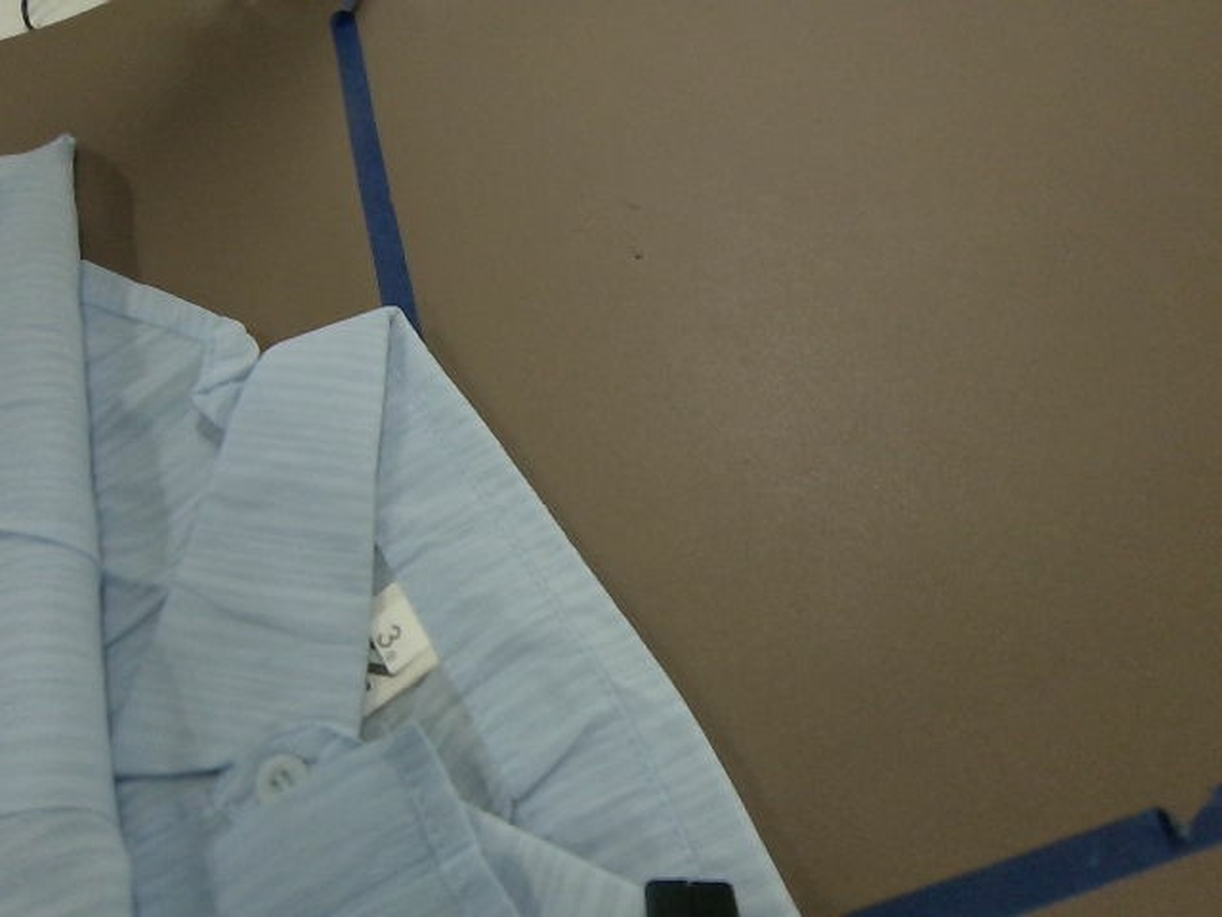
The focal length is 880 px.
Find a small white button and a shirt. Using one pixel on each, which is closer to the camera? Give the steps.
Small white button: at (281, 772), depth ≈ 19.8 cm
Shirt: at (214, 501), depth ≈ 23.5 cm
Depths: 19.8 < 23.5
Closer to the camera: small white button
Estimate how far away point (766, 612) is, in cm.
20.9
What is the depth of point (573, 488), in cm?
23.2
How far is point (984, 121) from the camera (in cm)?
28.3
